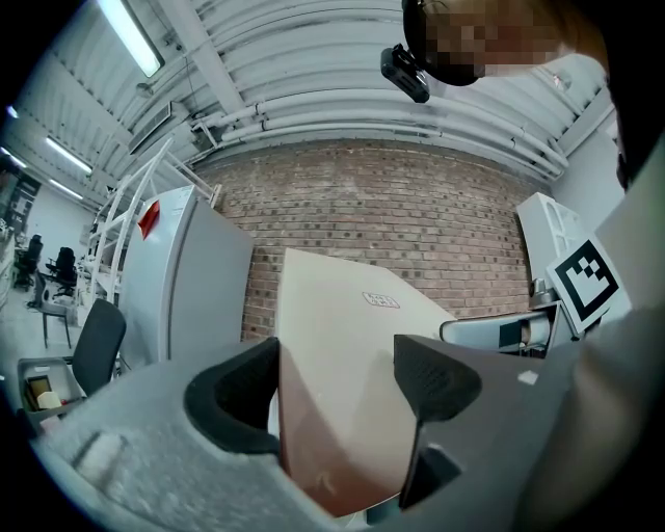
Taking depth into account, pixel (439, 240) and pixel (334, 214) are 72.3 cm apart.
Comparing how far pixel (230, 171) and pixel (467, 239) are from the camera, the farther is pixel (230, 171).
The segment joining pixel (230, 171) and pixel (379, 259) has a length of 165.7 cm.
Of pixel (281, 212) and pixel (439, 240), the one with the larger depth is pixel (281, 212).
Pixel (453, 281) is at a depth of 84.6 cm.
